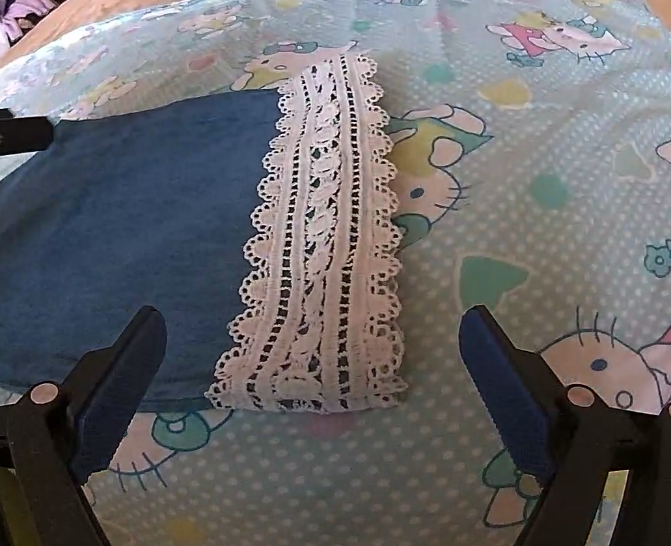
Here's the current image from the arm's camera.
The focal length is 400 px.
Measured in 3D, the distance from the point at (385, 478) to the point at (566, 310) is 8.9 cm.
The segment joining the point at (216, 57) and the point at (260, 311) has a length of 28.6 cm.
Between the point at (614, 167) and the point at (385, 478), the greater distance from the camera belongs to the point at (614, 167).
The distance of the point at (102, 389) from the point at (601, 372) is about 15.4 cm.
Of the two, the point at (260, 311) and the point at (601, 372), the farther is the point at (260, 311).
